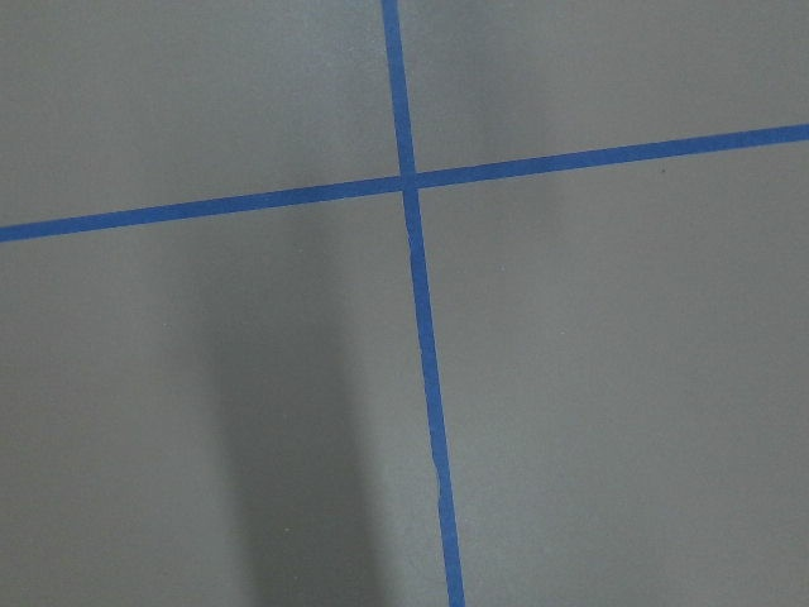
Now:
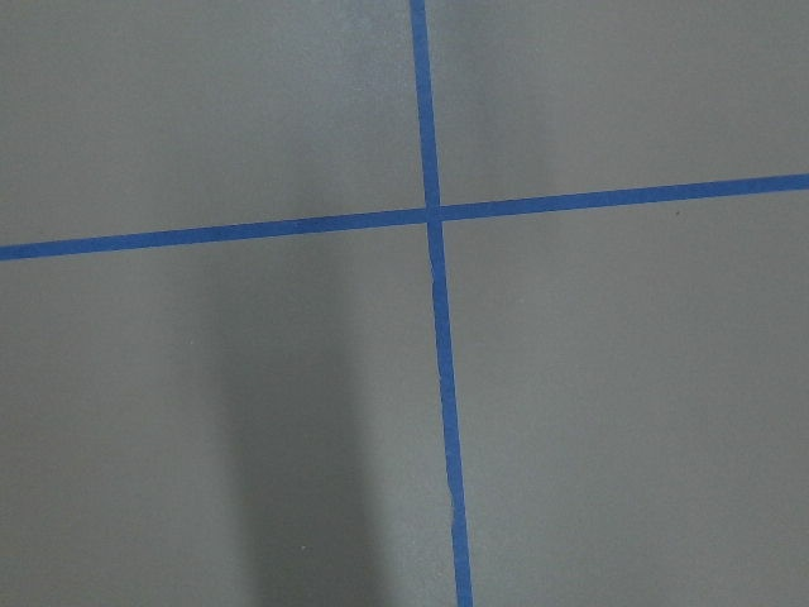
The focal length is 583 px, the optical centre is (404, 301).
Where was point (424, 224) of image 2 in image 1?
[399, 192]
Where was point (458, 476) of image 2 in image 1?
[443, 451]
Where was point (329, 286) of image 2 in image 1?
[304, 261]
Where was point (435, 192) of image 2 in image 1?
[410, 159]
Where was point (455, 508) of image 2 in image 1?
[442, 485]
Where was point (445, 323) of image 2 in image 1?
[425, 294]
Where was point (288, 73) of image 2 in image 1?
[253, 40]
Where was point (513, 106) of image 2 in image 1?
[489, 66]
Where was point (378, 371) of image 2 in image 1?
[358, 346]
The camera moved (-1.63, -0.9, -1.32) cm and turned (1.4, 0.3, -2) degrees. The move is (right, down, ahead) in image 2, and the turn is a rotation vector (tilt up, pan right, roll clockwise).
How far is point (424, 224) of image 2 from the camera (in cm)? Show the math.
In image 1: (399, 192)
Lens distortion: small
With the camera's turn undone = (399, 192) rotated by (-1.4, -0.3, 2) degrees = (400, 207)
Shift in x = 400 − 424 = -24 px
Pixels from centre = 400 − 404 = -4 px
Depth = (focal length × move right − pixels from centre × move ahead) ÷ shift = (583 × (-1.63) − (-4) × (-1.32)) ÷ (-24) = (-950.29 − 5.28) ÷ (-24) = -955.57 ÷ (-24) = 39.8 cm
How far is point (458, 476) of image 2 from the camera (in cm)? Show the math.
In image 1: (443, 451)
Lens distortion: small
With the camera's turn undone = (443, 451) rotated by (-1.4, -0.3, 2) degrees = (435, 467)
Shift in x = 435 − 458 = -23 px
Pixels from centre = 435 − 404 = 31 px
Depth = (focal length × move right − pixels from centre × move ahead) ÷ shift = (583 × (-1.63) − 31 × (-1.32)) ÷ (-23) = (-950.29 − (-40.92)) ÷ (-23) = -909.37 ÷ (-23) = 39.5 cm
